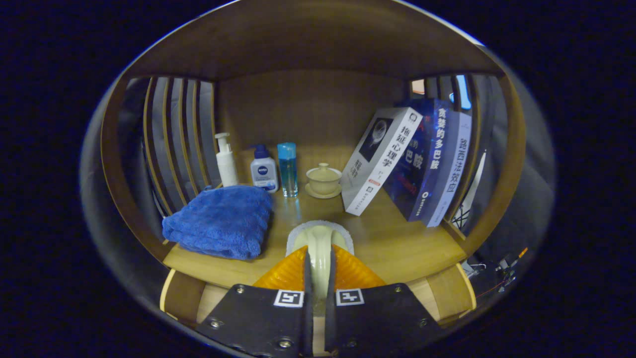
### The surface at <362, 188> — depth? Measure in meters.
~0.286 metres

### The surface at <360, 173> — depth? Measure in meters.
~0.315 metres

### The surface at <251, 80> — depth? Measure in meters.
~0.310 metres

